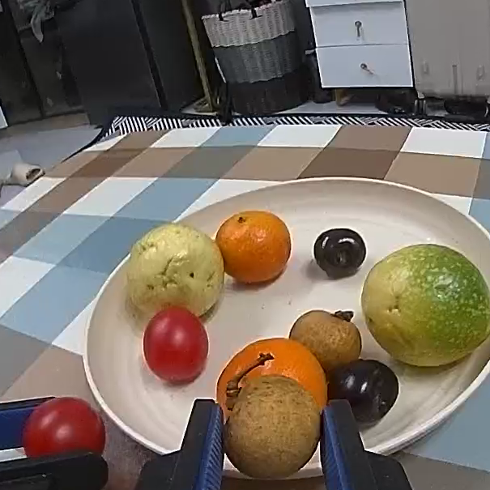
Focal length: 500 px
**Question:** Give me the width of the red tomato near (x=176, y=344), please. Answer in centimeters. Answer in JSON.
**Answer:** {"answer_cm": 2.8}

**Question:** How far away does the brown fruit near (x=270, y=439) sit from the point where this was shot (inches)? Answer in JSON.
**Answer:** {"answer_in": 4.5}

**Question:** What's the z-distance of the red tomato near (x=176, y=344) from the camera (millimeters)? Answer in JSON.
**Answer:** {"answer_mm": 208}

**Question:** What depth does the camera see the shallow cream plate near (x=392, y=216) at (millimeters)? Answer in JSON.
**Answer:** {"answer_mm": 277}

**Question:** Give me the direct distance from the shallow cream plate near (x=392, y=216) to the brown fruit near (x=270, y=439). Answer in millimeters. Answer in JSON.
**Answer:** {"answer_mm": 194}

